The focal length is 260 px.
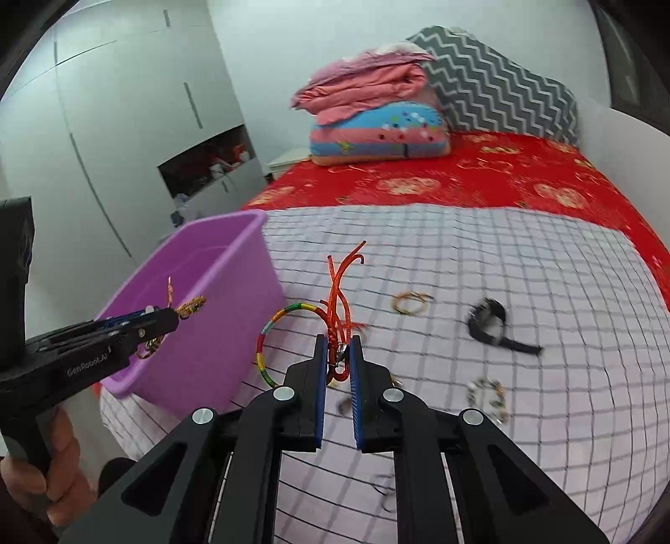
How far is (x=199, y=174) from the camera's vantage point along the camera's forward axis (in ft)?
6.008

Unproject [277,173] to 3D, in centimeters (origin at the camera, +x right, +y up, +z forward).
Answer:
(-45.7, 87.0, 183.2)

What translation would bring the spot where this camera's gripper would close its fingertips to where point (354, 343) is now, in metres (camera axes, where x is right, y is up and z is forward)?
(0.007, 0.010, -0.012)

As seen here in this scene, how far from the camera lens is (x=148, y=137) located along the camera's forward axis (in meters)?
1.206

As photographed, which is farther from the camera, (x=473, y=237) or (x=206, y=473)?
(x=473, y=237)

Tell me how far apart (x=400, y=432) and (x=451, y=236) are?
557 mm

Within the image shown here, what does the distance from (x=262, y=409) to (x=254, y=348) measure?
1.215ft

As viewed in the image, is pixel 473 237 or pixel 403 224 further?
pixel 403 224

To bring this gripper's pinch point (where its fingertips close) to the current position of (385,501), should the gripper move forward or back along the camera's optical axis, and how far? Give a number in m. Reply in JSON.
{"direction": "forward", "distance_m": 0.082}

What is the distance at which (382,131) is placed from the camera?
915 mm

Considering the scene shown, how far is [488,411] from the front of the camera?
0.260 m

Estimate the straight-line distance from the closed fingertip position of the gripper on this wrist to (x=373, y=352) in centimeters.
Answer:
26.0

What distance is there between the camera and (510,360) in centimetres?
29.9

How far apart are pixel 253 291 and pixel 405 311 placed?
0.252 metres

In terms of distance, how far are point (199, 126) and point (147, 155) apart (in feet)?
1.761

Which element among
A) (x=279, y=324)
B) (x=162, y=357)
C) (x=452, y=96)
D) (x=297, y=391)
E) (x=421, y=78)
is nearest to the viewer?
(x=297, y=391)

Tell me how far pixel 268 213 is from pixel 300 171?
0.493 metres

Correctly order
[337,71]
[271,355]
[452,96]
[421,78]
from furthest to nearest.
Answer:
[452,96], [337,71], [421,78], [271,355]

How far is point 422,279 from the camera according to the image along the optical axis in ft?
1.537

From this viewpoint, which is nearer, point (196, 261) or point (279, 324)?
point (279, 324)

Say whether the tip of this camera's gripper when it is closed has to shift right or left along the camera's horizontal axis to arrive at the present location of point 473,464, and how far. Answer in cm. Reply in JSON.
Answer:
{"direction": "right", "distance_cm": 3.3}

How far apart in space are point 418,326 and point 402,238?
254 millimetres

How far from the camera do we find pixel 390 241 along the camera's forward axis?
580 millimetres

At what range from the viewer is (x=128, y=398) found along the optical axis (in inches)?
14.91

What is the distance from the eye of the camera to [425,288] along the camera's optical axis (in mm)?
450

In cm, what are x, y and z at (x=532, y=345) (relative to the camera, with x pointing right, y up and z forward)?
(29.0, -8.9, 29.3)

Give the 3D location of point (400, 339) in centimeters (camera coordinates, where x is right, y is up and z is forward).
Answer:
(9.7, -8.3, 37.9)
